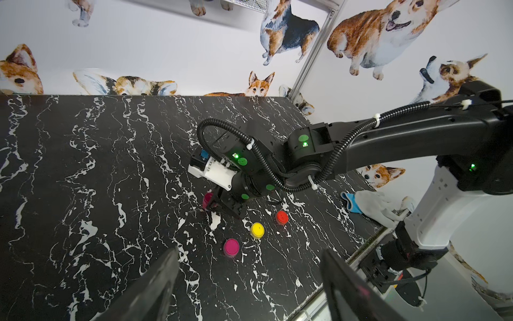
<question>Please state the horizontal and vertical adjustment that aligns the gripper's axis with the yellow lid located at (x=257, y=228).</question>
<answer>It's 15 mm to the right and 249 mm down in the gripper's frame.</answer>
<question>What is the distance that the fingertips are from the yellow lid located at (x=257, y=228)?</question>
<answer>Estimated at 353 mm.</answer>
